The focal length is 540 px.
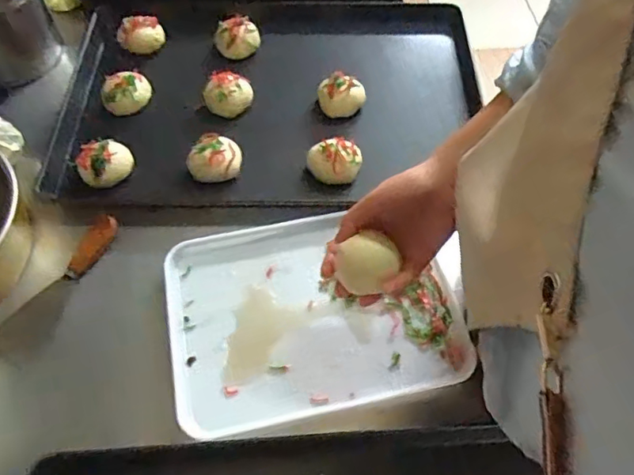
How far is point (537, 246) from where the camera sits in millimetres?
279

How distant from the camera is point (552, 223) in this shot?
0.271 meters

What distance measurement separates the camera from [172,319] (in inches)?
24.43

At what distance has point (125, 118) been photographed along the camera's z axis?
0.800m

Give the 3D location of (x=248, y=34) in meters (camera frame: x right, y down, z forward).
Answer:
(-0.107, -0.315, 0.836)

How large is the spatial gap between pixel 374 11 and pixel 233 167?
15.42 inches

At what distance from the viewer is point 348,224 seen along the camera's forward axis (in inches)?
20.30

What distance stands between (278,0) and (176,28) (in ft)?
0.563

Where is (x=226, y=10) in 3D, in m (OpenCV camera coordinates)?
(-0.148, -0.372, 0.883)

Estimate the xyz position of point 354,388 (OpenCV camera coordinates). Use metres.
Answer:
(0.041, 0.163, 0.585)

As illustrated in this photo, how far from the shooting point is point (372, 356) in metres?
0.603

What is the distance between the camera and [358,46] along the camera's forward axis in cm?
88.6

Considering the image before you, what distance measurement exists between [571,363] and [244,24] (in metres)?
0.742

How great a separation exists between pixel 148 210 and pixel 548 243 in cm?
55.3

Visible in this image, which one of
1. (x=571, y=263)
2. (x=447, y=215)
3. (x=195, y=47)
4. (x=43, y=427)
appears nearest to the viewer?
(x=571, y=263)

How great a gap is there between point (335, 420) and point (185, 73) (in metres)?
0.631

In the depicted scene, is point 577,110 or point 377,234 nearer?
point 577,110

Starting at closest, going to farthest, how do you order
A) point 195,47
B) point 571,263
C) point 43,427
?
1. point 571,263
2. point 43,427
3. point 195,47

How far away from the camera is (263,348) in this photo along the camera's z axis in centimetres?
60.6

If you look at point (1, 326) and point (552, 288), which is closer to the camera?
point (552, 288)

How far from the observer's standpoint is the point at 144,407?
65.6cm

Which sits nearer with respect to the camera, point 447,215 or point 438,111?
point 447,215

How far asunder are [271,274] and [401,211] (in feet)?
0.693
